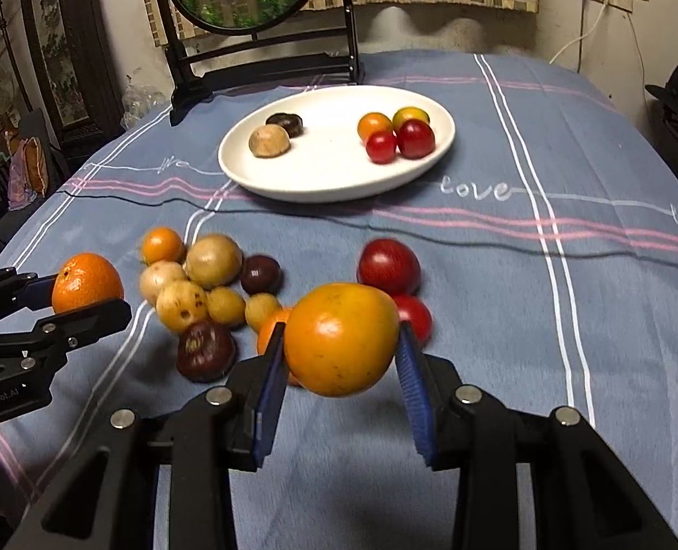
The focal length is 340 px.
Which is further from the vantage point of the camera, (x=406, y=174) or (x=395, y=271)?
(x=406, y=174)

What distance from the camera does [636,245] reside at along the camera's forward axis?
19.7 centimetres

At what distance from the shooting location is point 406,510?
0.136 meters

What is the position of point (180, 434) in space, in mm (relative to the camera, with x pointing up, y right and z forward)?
(-37, -35, 64)

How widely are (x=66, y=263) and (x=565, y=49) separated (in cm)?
128.7

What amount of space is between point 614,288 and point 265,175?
0.334m

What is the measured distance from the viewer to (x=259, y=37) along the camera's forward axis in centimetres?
46.8

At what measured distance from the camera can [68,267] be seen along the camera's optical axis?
0.456 ft

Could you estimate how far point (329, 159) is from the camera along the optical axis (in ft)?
1.121

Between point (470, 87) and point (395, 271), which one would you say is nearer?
point (395, 271)

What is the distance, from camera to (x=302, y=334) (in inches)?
3.94

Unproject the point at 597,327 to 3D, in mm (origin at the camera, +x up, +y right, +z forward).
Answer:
(-39, 170, 174)

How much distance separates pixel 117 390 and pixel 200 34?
130.4 cm

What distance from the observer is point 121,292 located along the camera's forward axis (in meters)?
0.158

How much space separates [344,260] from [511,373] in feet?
0.464

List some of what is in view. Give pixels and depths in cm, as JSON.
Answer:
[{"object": "blue striped tablecloth", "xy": [543, 272], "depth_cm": 21.0}, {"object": "smooth yellow-orange fruit", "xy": [340, 338], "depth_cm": 9.5}]

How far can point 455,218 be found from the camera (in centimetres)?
26.0

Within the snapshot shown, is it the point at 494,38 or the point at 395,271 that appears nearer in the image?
the point at 395,271
